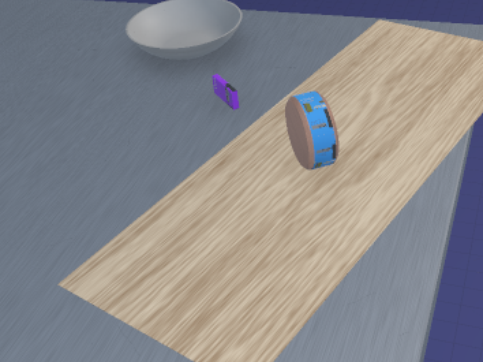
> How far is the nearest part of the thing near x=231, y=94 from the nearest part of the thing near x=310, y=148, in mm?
112
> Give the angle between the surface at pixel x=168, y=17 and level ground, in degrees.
47
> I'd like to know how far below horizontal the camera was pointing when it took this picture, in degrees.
37
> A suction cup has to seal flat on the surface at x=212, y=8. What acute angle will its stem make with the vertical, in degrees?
53
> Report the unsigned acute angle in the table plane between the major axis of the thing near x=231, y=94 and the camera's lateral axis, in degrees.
61
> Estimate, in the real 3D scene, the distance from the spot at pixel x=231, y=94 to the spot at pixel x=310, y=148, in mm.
194
